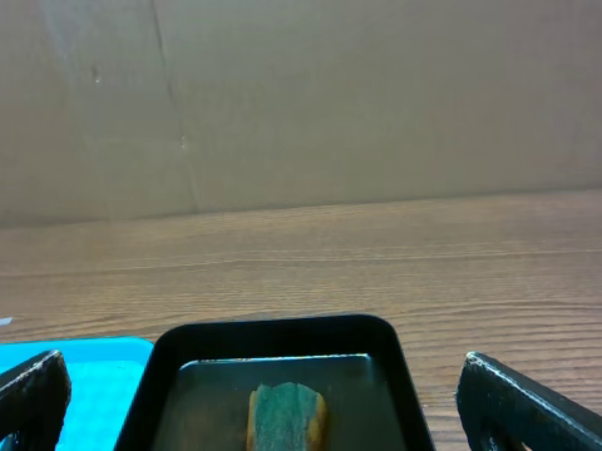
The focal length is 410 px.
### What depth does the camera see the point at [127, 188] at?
Roughly 62.9cm from the viewpoint.

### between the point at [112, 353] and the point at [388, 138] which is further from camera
Probably the point at [388, 138].

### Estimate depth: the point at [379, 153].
60.8cm, roughly.

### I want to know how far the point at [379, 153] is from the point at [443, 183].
11.0cm or so.

